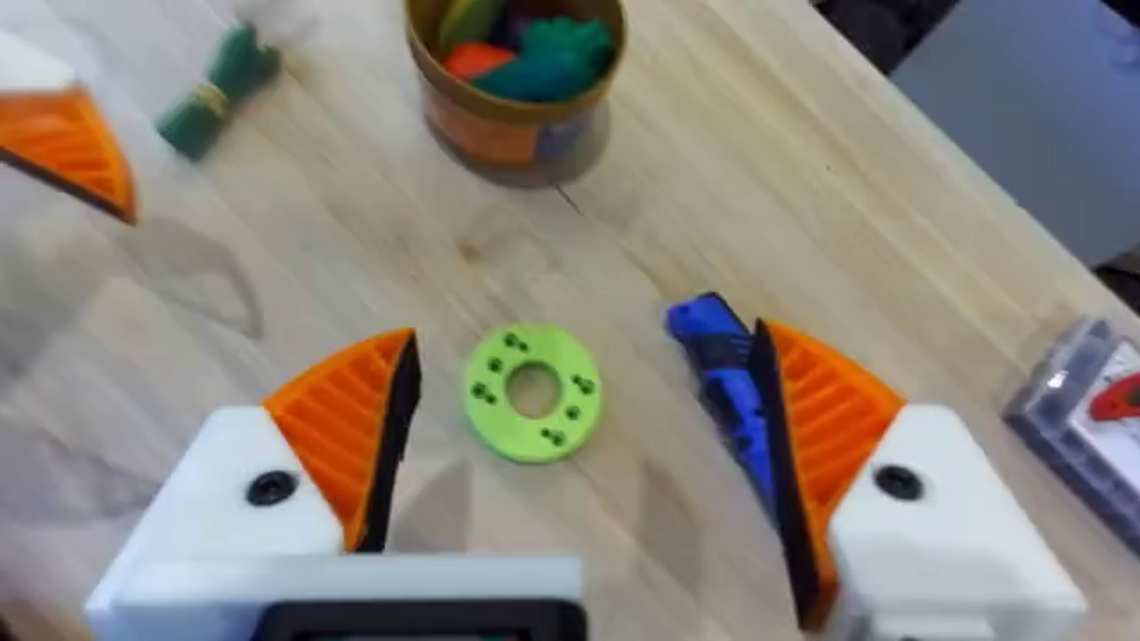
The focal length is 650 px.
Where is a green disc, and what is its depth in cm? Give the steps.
Location: (528, 438)
Edge pixels: (462, 393), (601, 393)
Span in the image = 601 - 462 = 139 px
Physical span ≈ 8.9 cm
Depth = focal length * physical span / span in the image = 650 * 8.9 / 139 = 41.6 cm
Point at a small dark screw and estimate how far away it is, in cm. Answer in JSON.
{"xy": [275, 486], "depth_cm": 12.0}
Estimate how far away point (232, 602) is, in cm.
9.4
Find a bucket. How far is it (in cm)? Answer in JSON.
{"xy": [504, 132], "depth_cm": 40.7}
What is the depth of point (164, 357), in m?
0.40
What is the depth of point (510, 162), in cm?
45.3
